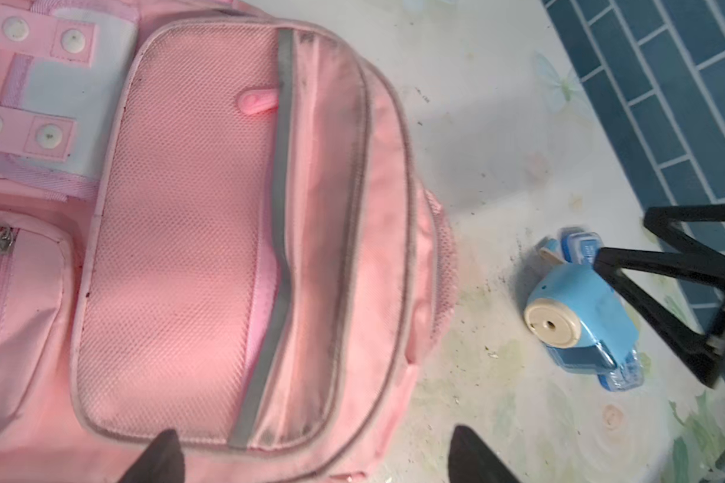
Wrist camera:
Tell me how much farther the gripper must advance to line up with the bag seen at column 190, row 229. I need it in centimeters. Around 16.2 centimeters to go.
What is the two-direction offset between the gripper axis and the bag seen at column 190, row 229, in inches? Move 2.9 inches to the left and 1.3 inches down.
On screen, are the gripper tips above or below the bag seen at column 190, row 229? The gripper tips appear below the bag seen at column 190, row 229 in the 2D image.
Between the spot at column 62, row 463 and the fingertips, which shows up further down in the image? In the image, the spot at column 62, row 463 appears further down.
